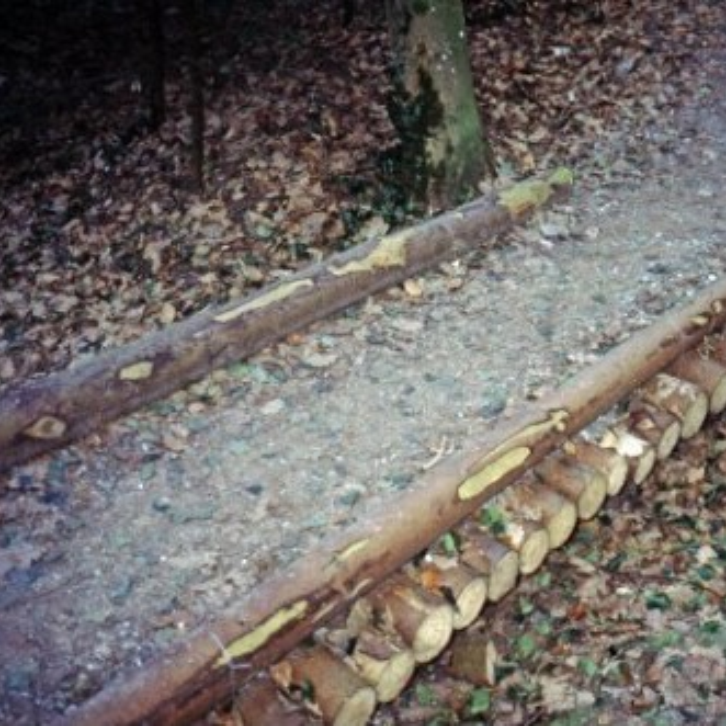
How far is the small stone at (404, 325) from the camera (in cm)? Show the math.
Edge pixels: (390, 323), (423, 328)
Real size ≈ 22.1 cm
Size in the image = sqrt((423 - 390)^2 + (328 - 323)^2) = 33 px
Focal length ≈ 850 px
Depth = focal length * real size / size in the image = 850 * 22.1 / 33 = 569.2 cm
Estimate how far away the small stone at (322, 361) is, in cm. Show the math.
Edge pixels: (302, 359), (336, 361)
Real size ≈ 21.3 cm
Size in the image = sqrt((336 - 302)^2 + (361 - 359)^2) = 34 px
Depth = focal length * real size / size in the image = 850 * 21.3 / 34 = 532.5 cm
